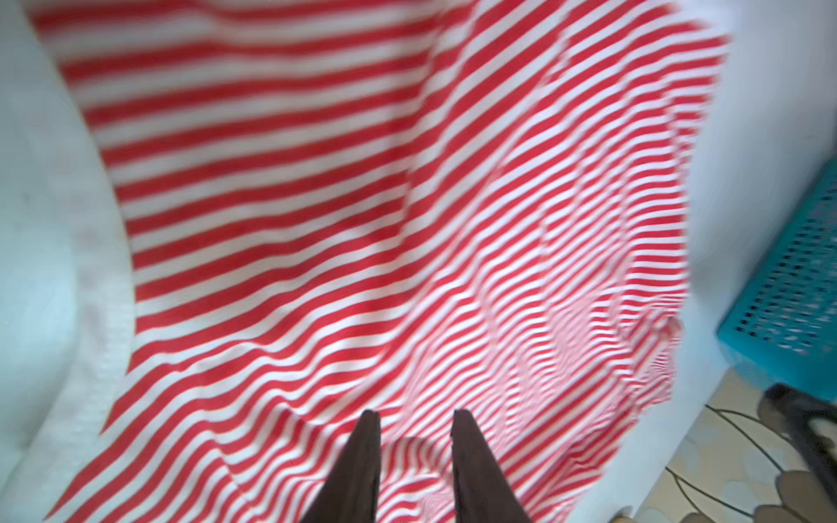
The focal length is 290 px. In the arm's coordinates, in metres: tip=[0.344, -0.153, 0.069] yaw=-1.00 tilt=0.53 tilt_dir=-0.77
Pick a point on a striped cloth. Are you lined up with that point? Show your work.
Striped cloth: at (396, 178)
Where the gripper would land: (353, 333)
Gap right in the image ≈ 0.022 m
Gap up in the image ≈ 0.068 m
Image right, in the arm's axes = (cos(yaw), sin(yaw)) = (cos(-1.00), sin(-1.00)) = (0.540, -0.841)
Image up, in the arm's axes = (-sin(yaw), cos(yaw)) = (0.841, 0.540)
Move = gap right × image right + gap up × image up = 0.022 × (0.540, -0.841) + 0.068 × (0.841, 0.540) = (0.069, 0.018) m
Target = tip + move = (0.344, -0.153) + (0.069, 0.018) = (0.413, -0.135) m
Distance to move = √(0.069² + 0.018²) = 0.071 m
Lined up (within 0.02 m)? 0.071 ≥ 0.02, so no
